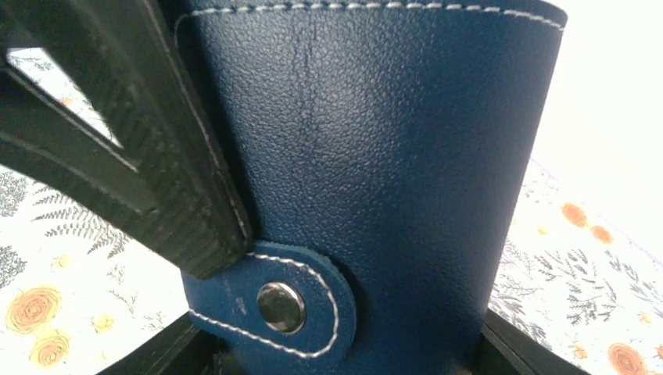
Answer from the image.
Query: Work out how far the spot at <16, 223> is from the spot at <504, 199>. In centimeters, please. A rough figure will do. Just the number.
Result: 42
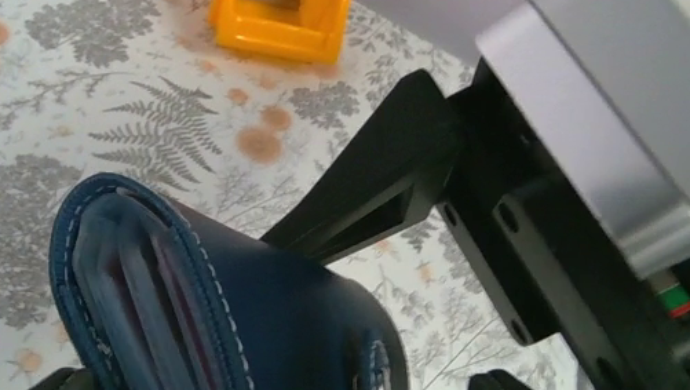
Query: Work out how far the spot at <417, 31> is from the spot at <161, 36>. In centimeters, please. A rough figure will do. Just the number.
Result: 36
